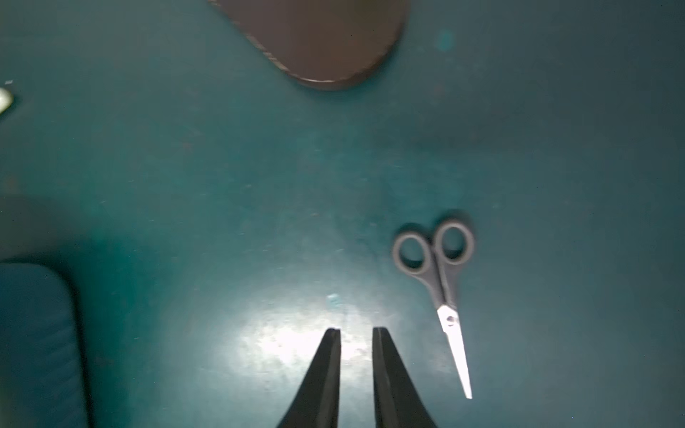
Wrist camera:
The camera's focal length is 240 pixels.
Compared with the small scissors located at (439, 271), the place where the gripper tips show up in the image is lower.
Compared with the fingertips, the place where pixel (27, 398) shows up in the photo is lower.
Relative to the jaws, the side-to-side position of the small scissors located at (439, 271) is 76 mm right.
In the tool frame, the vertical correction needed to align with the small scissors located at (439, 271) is 39 mm down.
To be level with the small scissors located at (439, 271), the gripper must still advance 92 mm.
